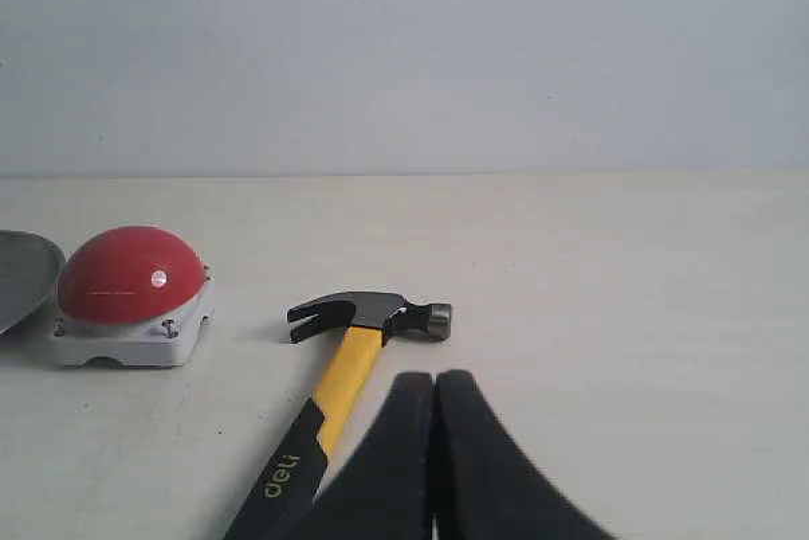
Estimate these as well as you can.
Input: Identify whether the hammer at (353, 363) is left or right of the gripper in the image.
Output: left
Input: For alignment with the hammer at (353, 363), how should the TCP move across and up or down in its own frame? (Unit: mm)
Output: left 44 mm, then down 140 mm
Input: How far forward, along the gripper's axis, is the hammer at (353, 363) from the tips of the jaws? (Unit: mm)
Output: ~250 mm
